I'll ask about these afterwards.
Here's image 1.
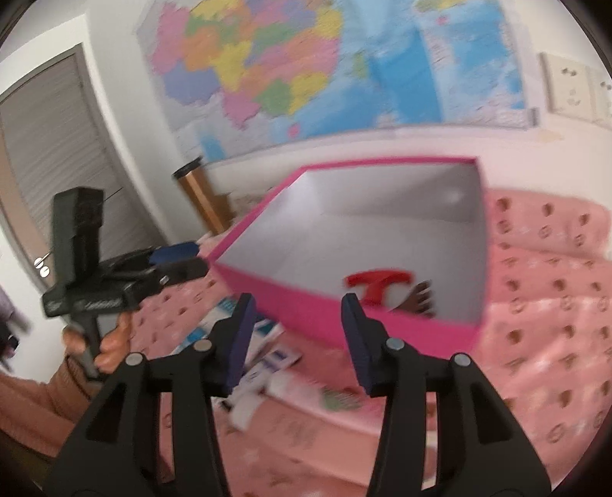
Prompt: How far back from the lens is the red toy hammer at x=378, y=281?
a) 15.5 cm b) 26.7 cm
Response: b)

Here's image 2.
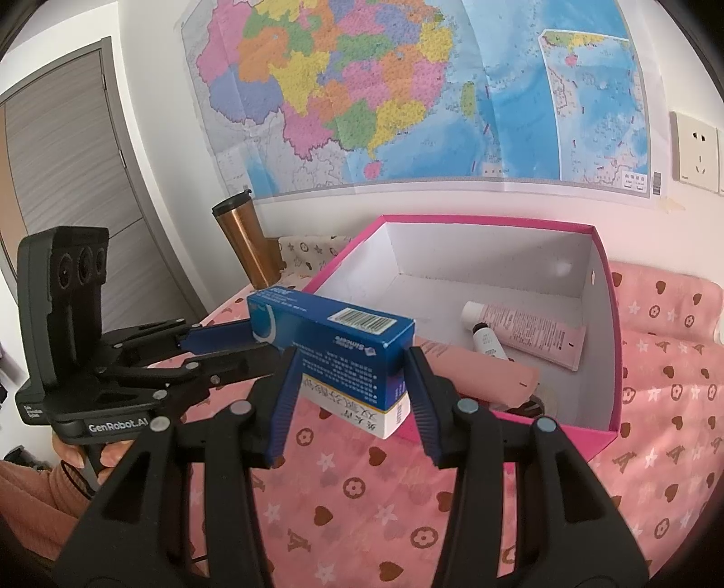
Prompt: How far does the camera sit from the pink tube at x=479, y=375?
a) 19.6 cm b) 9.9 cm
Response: a)

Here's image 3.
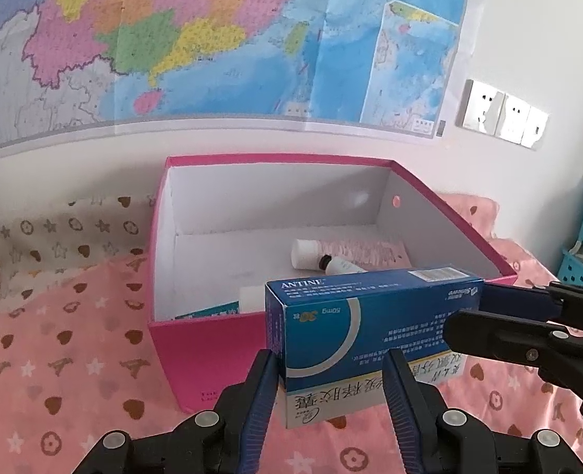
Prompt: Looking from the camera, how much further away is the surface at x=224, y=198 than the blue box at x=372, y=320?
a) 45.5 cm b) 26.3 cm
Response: b)

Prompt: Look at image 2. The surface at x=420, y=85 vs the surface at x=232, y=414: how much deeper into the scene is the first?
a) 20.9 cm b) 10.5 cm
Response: a)

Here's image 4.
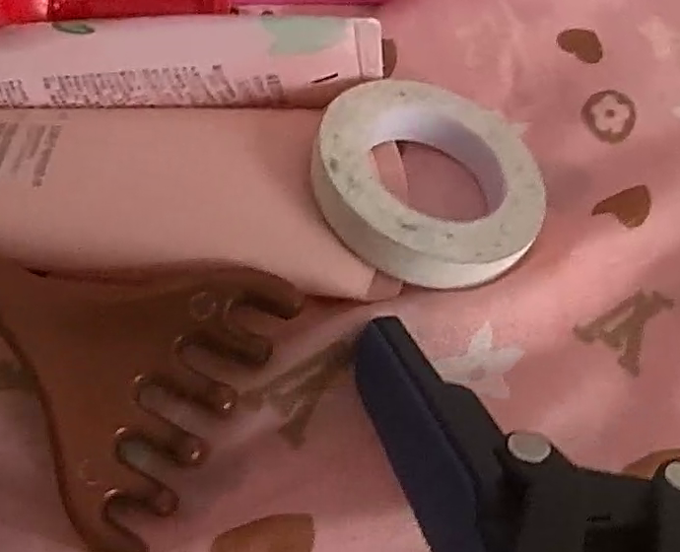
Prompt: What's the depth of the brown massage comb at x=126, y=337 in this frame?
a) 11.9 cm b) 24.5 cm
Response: a)

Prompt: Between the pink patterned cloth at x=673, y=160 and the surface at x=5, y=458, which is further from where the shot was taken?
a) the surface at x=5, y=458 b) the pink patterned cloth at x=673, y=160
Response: b)

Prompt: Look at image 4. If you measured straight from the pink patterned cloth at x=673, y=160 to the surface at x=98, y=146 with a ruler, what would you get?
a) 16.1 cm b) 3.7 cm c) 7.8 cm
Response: a)

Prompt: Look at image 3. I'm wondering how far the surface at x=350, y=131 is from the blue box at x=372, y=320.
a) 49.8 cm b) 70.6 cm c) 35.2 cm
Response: c)

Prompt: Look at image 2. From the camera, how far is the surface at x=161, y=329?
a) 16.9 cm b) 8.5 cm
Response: a)

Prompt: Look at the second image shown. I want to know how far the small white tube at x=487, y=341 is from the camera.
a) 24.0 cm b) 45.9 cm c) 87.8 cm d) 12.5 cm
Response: a)

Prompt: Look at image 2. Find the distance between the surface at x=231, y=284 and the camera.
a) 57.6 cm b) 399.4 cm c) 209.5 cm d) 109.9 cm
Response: d)

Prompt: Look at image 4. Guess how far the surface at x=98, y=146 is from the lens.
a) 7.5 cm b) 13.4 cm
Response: b)

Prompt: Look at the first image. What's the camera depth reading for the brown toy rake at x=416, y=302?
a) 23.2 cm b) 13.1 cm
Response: a)

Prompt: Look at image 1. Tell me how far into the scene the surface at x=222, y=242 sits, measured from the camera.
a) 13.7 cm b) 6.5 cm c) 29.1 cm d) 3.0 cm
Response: c)

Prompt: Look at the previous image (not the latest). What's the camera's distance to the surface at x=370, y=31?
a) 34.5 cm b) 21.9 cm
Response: a)

